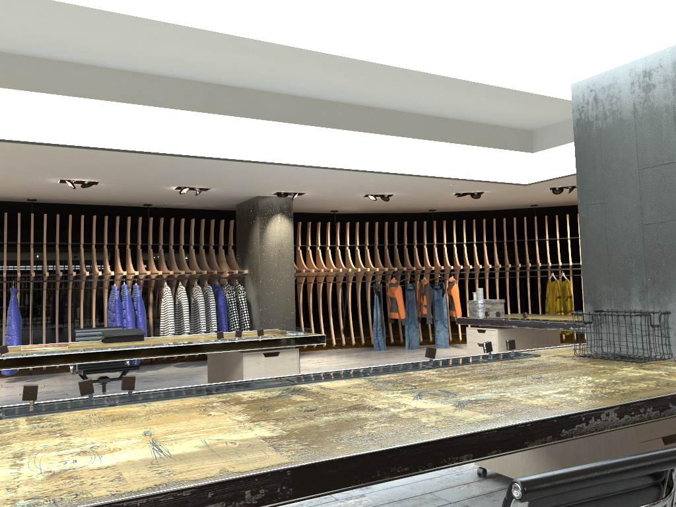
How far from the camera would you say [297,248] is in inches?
456

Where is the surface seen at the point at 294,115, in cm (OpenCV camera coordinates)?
(-35, -103, 473)

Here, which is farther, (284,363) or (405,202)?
(405,202)

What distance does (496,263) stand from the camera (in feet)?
38.0

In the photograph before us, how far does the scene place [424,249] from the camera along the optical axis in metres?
12.0

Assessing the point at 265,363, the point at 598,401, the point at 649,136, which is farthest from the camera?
the point at 265,363

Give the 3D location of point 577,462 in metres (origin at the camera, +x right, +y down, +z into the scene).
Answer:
(1.24, 1.14, 3.04)

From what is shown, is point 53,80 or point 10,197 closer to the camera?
point 53,80

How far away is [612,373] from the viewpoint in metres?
2.90

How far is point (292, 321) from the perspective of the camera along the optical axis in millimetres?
9915

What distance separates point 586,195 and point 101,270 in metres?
14.8

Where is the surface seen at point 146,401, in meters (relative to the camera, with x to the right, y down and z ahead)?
(-0.81, 0.67, 2.47)

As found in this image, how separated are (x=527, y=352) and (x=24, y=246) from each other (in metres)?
14.7

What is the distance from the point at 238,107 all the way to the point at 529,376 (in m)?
2.91

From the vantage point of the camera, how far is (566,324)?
6.40 metres

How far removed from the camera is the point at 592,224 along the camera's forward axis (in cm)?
381

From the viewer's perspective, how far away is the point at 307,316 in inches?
750

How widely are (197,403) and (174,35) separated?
2283 millimetres

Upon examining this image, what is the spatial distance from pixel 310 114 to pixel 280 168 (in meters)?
2.85

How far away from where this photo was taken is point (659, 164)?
11.2ft

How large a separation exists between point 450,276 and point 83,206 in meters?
17.8

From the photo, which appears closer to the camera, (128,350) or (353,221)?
(128,350)

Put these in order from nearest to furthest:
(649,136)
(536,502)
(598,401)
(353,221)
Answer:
(536,502) → (598,401) → (649,136) → (353,221)
